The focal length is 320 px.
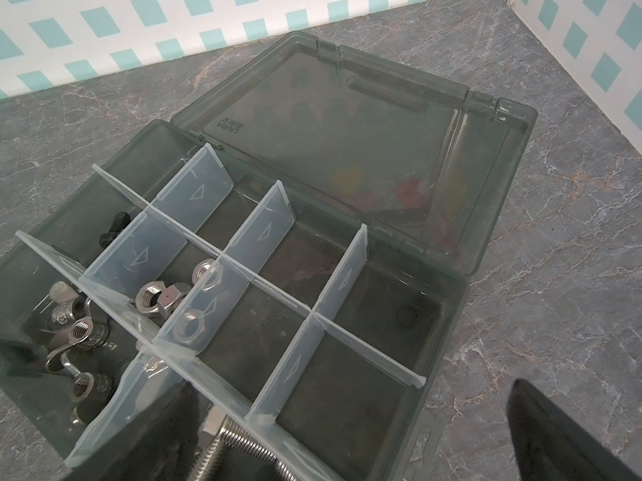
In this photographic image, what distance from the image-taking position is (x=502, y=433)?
0.20 metres

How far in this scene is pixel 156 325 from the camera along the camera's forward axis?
26.5cm

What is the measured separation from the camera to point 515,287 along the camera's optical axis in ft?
0.77

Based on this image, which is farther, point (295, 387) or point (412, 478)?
point (295, 387)

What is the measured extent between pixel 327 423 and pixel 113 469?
0.17 m

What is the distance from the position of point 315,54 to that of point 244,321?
30.1cm

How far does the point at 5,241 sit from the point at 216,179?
0.21 m

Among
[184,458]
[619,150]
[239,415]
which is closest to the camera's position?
[184,458]

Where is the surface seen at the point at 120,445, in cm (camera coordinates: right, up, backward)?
(-4.3, -4.1, -7.6)

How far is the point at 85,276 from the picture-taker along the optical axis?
0.757 feet

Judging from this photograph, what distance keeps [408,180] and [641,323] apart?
0.655ft

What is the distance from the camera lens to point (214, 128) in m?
0.33

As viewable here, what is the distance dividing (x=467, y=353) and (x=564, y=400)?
6.4cm

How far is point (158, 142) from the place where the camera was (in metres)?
0.31

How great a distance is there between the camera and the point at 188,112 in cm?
32.5

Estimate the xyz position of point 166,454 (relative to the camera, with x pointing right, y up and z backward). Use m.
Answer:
(-0.038, -0.050, -0.088)

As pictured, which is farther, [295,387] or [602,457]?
[295,387]

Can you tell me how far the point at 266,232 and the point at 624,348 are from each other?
26.7 cm

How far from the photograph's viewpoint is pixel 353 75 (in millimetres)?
353

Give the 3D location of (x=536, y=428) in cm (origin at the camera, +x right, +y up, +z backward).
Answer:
(5.5, -4.4, -7.8)

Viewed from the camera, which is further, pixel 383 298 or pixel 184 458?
pixel 383 298

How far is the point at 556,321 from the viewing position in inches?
8.63

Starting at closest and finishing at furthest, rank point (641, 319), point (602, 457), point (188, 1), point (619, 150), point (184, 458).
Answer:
point (602, 457), point (184, 458), point (641, 319), point (619, 150), point (188, 1)
